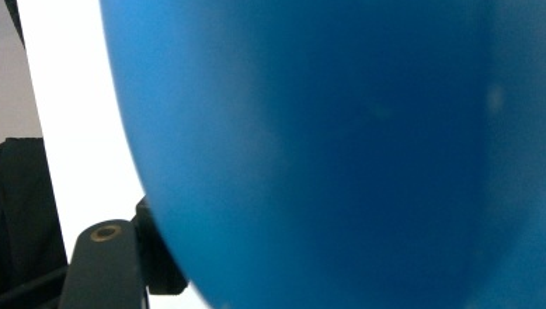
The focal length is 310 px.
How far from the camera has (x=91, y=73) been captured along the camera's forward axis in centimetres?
23.5

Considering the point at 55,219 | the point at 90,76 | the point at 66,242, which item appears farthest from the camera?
the point at 55,219

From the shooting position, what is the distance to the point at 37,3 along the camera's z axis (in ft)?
0.903

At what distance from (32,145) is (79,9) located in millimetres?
174

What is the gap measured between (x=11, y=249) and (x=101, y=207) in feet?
0.648

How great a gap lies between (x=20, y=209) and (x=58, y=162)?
0.524ft

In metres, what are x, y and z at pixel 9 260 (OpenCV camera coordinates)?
(-0.257, 0.103, 0.298)

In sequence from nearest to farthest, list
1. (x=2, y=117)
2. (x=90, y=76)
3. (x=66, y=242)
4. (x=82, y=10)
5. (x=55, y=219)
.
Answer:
1. (x=66, y=242)
2. (x=90, y=76)
3. (x=82, y=10)
4. (x=55, y=219)
5. (x=2, y=117)

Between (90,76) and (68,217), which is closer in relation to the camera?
(68,217)

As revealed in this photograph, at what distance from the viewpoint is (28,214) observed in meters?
0.309

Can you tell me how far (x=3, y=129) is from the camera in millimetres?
1049

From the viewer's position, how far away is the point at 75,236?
7.10 inches

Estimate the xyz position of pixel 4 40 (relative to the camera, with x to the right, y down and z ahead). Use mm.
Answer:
(-1110, -474, 1265)

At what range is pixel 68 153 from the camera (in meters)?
0.206

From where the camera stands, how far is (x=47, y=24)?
0.263 m

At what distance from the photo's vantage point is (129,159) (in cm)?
20.1

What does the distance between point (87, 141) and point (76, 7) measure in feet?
0.470

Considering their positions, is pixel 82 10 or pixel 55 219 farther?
pixel 55 219

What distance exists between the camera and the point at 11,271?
299mm

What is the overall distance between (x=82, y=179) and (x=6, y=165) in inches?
8.07

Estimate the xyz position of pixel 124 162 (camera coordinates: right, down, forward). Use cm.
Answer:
(-9.7, 0.5, 20.0)

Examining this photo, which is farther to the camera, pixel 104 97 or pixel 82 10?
pixel 82 10

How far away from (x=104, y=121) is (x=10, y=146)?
0.219 m
